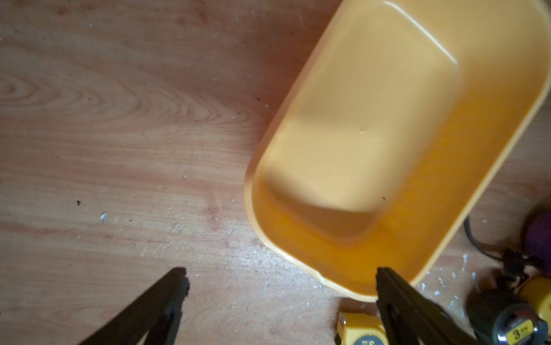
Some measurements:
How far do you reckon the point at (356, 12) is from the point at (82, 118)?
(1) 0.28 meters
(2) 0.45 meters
(1)
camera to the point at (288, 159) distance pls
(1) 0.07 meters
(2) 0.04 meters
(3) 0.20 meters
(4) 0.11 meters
(3)
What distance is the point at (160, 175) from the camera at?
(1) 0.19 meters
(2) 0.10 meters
(1)
